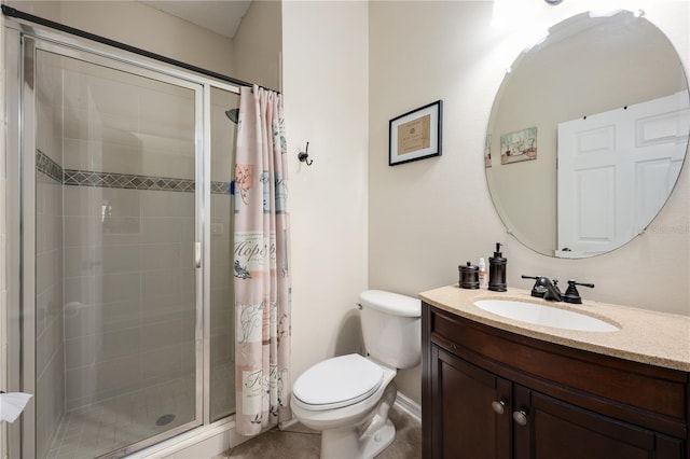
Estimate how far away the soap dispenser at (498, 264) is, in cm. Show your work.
Edges: (497, 242), (496, 291)
Real span ~ 21.5 cm
Span in the image = sqrt((497 - 496)**2 + (291 - 242)**2) = 49 px
Focal length ~ 270 px
Distance = focal length * real span / span in the image = 270 * 21.5 / 49 = 118.5 cm
